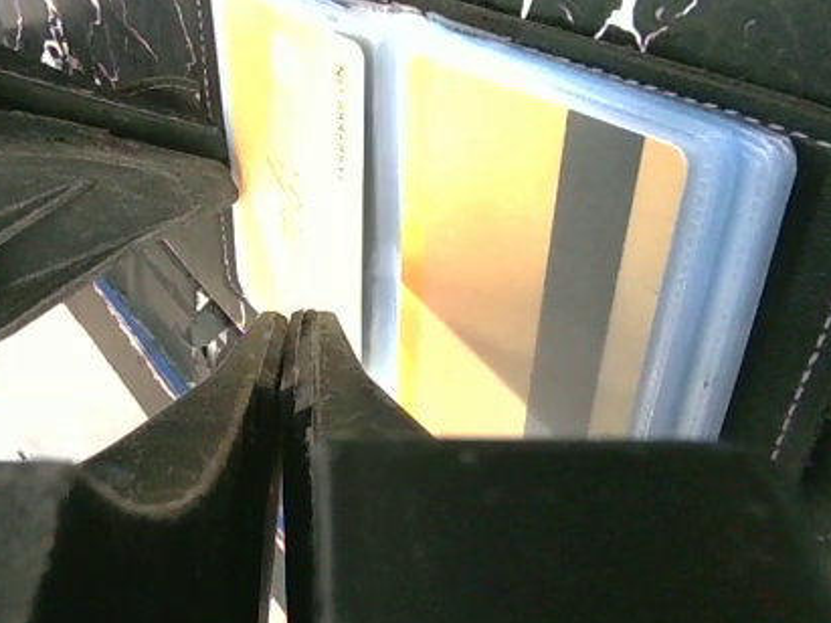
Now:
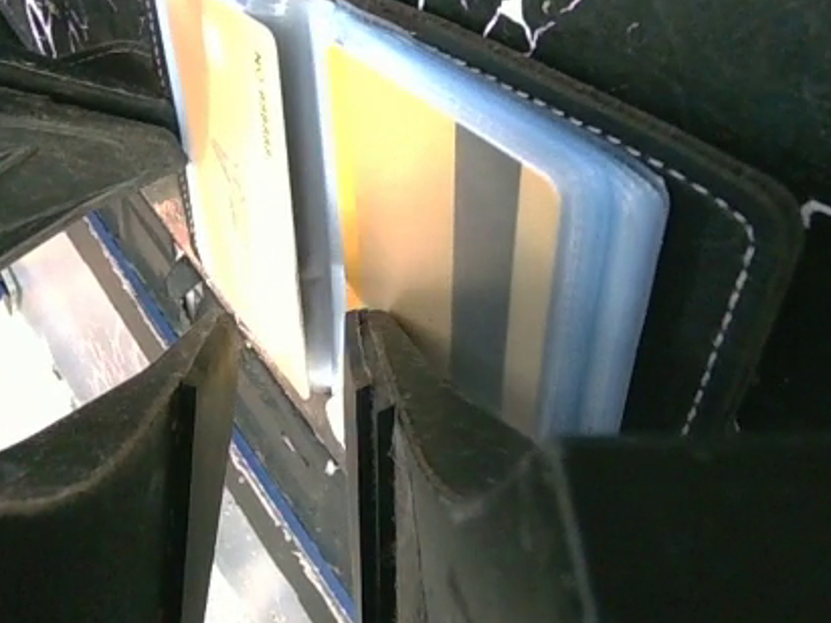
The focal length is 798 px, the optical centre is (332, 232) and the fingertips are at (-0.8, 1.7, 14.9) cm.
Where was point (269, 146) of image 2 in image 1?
[343, 152]
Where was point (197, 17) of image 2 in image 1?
[266, 41]
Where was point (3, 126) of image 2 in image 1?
[65, 157]
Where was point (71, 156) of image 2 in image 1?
[127, 190]
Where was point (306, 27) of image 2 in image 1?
[392, 40]
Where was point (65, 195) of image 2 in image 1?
[116, 231]
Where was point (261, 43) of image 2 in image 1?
[346, 56]
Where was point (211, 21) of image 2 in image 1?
[284, 42]
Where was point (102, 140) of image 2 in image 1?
[159, 173]
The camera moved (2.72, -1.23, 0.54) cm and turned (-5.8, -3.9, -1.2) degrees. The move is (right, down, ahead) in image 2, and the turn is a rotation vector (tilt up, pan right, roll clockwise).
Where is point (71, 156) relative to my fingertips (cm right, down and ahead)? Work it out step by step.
Same point in image 1: (127, 190)
Lens distortion: small
With the camera's turn undone = (127, 190) rotated by (5.8, 3.9, 1.2) degrees = (184, 106)
Disparity in x = 184 − 71 = 113 px
Pixels from centre = 184 − 332 = -148 px
Depth = (focal length × move right − pixels from centre × move ahead) / disparity = (798 × 2.72 − (-148) × 0.54) / 113 = (2170.56 − (-79.92)) / 113 = 2250.48 / 113 = 19.9 cm
Right of the camera = (x − centre x) × depth / focal length = (71 − 332) × 19.9 / 798 = -6.5 cm
Down from the camera = (y − centre y) × depth / focal length = (156 − 232) × 19.9 / 798 = -1.9 cm
Offset = (right, down, depth) − fingertips = (-6.5, -1.9, 19.9) − (-0.8, 1.7, 14.9) = (-5.7, -3.6, 5.0) cm
Between the fingers? no
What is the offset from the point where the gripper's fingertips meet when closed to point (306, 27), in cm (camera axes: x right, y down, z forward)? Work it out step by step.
Same point in image 1: (392, 40)
Lens distortion: small
With the camera's turn undone = (392, 40) rotated by (5.8, 3.9, 1.2) degrees = (455, -48)
Disparity in x = 455 − 306 = 149 px
Pixels from centre = 455 − 332 = 123 px
Depth = (focal length × move right − pixels from centre × move ahead) / disparity = (798 × 2.72 − 123 × 0.54) / 149 = (2170.56 − 66.42) / 149 = 2104.14 / 149 = 14.1 cm
Right of the camera = (x − centre x) × depth / focal length = (306 − 332) × 14.1 / 798 = -0.5 cm
Down from the camera = (y − centre y) × depth / focal length = (27 − 232) × 14.1 / 798 = -3.6 cm
Offset = (right, down, depth) − fingertips = (-0.5, -3.6, 14.1) − (-0.8, 1.7, 14.9) = (0.3, -5.3, -0.8) cm
Between the fingers? no
